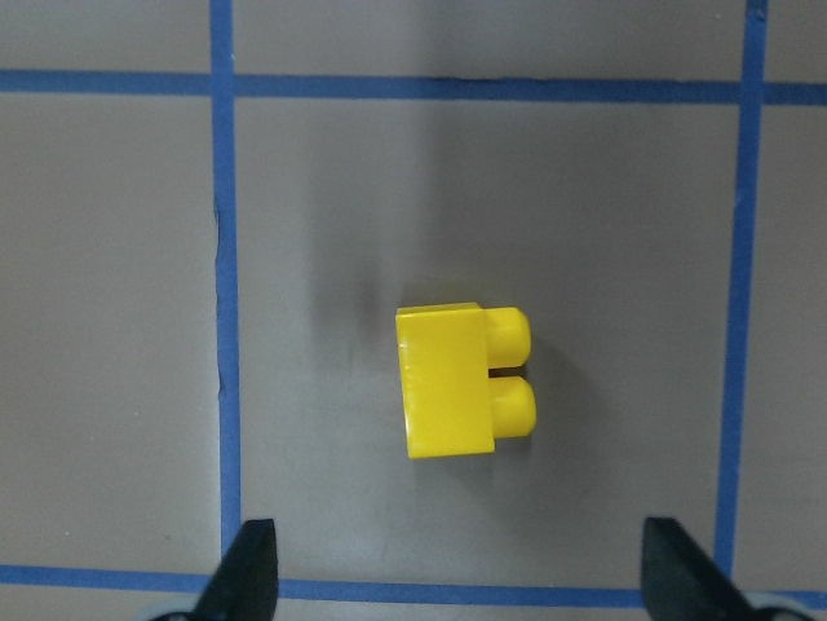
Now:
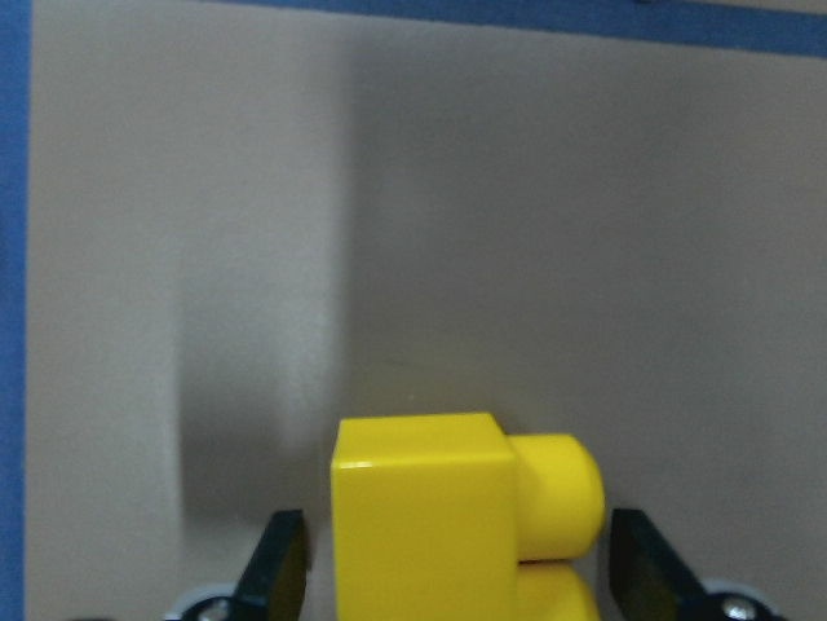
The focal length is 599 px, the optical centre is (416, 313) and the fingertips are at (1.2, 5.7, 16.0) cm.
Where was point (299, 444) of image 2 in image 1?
[377, 321]
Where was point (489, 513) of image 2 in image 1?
[472, 338]
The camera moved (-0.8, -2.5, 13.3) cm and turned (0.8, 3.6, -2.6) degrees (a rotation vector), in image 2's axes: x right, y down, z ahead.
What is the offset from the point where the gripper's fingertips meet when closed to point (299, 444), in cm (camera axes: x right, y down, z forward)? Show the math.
In image 1: (377, 321)
Lens distortion: small
Corrected for the turn = (377, 321) rotated by (-0.8, -3.6, 2.6) degrees = (338, 327)
Shift in y = 327 - 444 = -117 px
Pixels from centre = 327 - 313 = 14 px
Depth = (focal length · move down - pixels from centre · move ahead) / shift = (599 · (-2.5) - 14 · 13.3) / (-117) = (-1497.5 - 186.2) / (-117) = -1683.7 / (-117) = 14.4 cm
Right of the camera = (x - centre x) · depth / focal length = (299 - 416) · 14.4 / 599 = -2.8 cm
Down from the camera = (y - centre y) · depth / focal length = (444 - 313) · 14.4 / 599 = 3.1 cm
Offset = (right, down, depth) - fingertips = (-2.8, 3.1, 14.4) - (1.2, 5.7, 16.0) = (-4.0, -2.6, -1.6) cm
Between the fingers? no
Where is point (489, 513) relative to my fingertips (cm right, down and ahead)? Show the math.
In image 1: (472, 338)
Lens distortion: small
Corrected for the turn = (472, 338) rotated by (-0.8, -3.6, 2.6) degrees = (433, 348)
Shift in y = 348 - 513 = -165 px
Pixels from centre = 348 - 313 = 35 px
Depth = (focal length · move down - pixels from centre · move ahead) / shift = (599 · (-2.5) - 35 · 13.3) / (-165) = (-1497.5 - 465.5) / (-165) = -1963 / (-165) = 11.9 cm
Right of the camera = (x - centre x) · depth / focal length = (489 - 416) · 11.9 / 599 = 1.5 cm
Down from the camera = (y - centre y) · depth / focal length = (513 - 313) · 11.9 / 599 = 4.0 cm
Offset = (right, down, depth) - fingertips = (1.5, 4.0, 11.9) - (1.2, 5.7, 16.0) = (0.3, -1.7, -4.1) cm
Between the fingers? no
